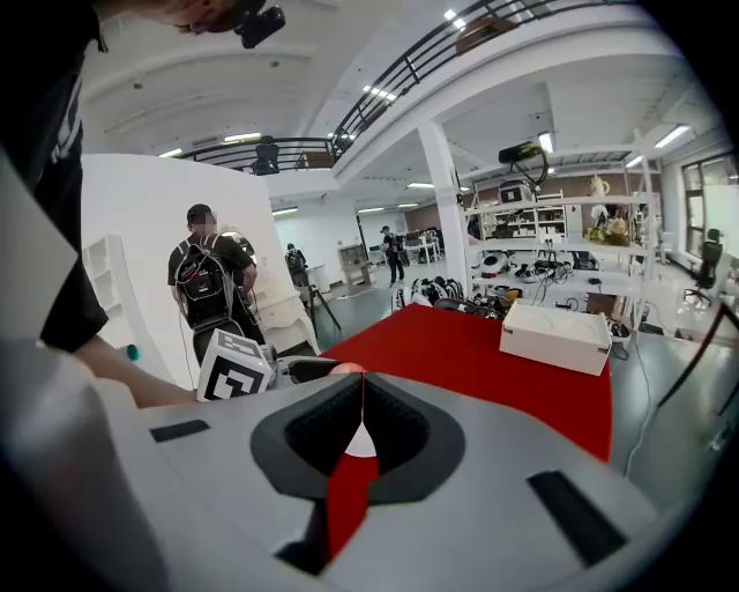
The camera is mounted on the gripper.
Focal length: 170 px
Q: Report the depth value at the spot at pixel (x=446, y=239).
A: 207.6 cm
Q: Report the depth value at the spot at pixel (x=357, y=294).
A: 394.6 cm
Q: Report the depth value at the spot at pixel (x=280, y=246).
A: 184.0 cm
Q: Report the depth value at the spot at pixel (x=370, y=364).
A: 46.5 cm
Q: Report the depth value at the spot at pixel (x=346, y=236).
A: 488.9 cm
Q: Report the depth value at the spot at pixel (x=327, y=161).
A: 352.4 cm
